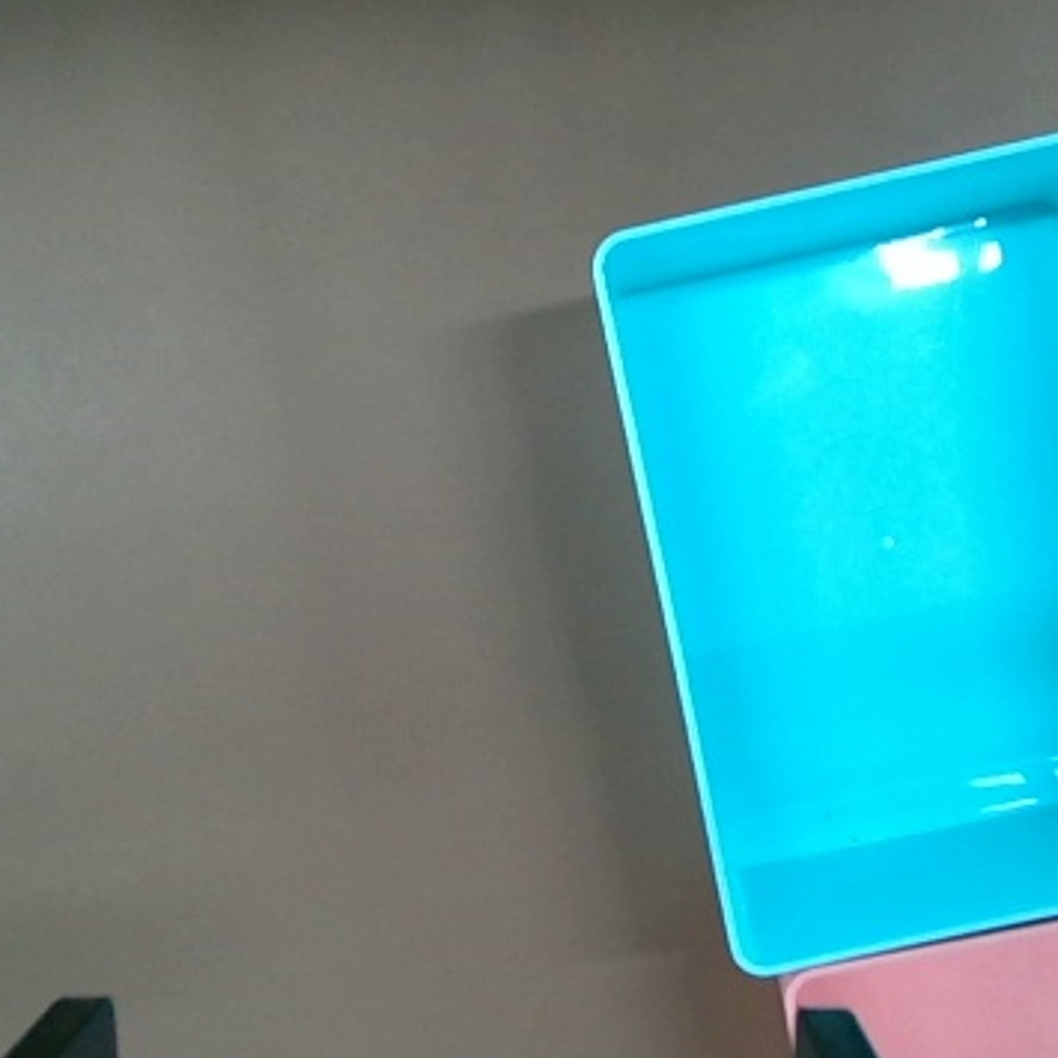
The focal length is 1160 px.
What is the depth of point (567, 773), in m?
0.59
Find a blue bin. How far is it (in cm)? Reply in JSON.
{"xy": [922, 391], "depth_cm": 56.6}
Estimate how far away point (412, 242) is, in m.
0.56
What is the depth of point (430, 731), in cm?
59.1
